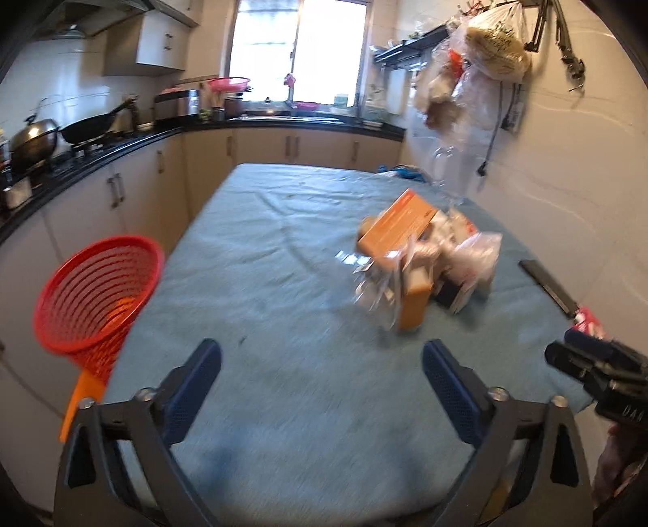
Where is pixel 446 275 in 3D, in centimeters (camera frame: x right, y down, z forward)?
(13.8, 0.7, 24.9)

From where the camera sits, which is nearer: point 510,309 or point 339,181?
point 510,309

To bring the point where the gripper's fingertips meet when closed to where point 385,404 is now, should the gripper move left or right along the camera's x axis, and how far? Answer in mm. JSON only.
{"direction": "right", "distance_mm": 47}

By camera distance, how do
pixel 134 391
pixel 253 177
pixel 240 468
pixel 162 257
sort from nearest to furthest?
pixel 240 468
pixel 134 391
pixel 162 257
pixel 253 177

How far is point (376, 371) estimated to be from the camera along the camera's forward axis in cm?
18.2

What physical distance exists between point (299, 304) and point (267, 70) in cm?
212.2

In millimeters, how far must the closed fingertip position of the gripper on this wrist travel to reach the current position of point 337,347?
75

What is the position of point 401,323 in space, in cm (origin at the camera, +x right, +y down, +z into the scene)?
(7.6, 5.1, 22.2)

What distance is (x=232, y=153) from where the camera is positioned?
1370mm

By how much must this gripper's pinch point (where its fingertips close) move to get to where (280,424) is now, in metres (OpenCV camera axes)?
(-0.027, 0.067, 0.009)

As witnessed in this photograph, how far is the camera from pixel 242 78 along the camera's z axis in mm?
1360

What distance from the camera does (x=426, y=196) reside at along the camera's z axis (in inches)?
22.88

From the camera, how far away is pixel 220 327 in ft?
0.643

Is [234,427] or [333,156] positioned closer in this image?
[234,427]

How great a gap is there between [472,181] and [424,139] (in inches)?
19.75

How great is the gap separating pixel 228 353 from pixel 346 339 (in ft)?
0.325

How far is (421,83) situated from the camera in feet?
3.195

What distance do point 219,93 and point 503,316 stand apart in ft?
5.923

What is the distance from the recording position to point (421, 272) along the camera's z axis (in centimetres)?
20.8

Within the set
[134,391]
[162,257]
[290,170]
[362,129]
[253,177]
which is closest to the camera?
[134,391]

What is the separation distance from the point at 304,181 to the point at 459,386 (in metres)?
0.526

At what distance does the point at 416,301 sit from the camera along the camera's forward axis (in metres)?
0.209

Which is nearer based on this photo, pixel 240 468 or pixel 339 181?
pixel 240 468

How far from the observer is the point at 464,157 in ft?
1.798

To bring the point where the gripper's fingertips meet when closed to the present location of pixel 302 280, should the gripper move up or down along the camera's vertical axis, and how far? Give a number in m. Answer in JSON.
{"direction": "up", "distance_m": 0.023}

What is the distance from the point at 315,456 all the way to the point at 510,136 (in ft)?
3.181

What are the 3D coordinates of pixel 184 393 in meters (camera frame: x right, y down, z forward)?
(-0.046, 0.041, 0.066)
